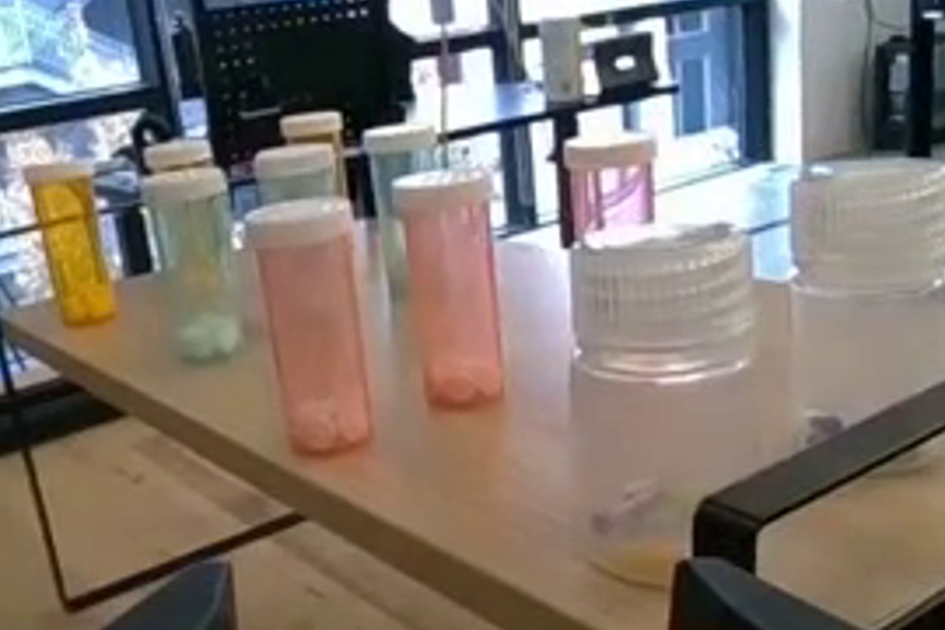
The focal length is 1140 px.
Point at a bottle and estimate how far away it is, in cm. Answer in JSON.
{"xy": [439, 197], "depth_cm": 28.8}
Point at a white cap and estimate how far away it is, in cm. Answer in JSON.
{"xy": [299, 222], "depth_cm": 27.5}
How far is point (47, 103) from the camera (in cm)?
365.8
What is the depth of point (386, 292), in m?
0.435
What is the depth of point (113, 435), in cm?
76.5
